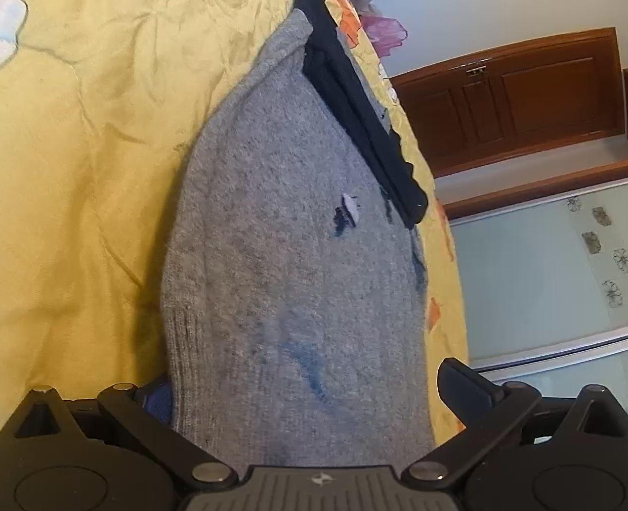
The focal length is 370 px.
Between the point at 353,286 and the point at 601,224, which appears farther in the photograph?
the point at 601,224

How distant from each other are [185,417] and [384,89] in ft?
2.270

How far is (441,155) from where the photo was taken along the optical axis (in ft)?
8.611

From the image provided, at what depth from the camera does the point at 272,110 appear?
25.3 cm

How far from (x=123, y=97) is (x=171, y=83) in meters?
0.036

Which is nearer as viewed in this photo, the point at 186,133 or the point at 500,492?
the point at 500,492

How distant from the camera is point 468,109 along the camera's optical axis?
7.530 feet

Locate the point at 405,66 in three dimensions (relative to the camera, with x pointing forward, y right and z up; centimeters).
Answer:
(221.3, 60.6, 128.2)

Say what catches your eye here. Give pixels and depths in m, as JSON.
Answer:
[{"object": "yellow quilted bedspread", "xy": [54, 183], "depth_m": 0.103}, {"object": "folded navy garment", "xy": [359, 109], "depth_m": 0.421}]

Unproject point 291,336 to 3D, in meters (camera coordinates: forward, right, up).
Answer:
(0.207, -0.013, -0.046)

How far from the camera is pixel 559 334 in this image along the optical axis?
1.044 metres

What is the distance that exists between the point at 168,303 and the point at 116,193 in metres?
0.048

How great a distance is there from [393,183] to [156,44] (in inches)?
15.44

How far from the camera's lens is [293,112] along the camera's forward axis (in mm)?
283

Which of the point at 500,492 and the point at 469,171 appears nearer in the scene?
the point at 500,492

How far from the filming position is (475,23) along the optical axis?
1880mm

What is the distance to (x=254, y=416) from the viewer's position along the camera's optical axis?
0.534ft

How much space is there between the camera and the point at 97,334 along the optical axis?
0.109m
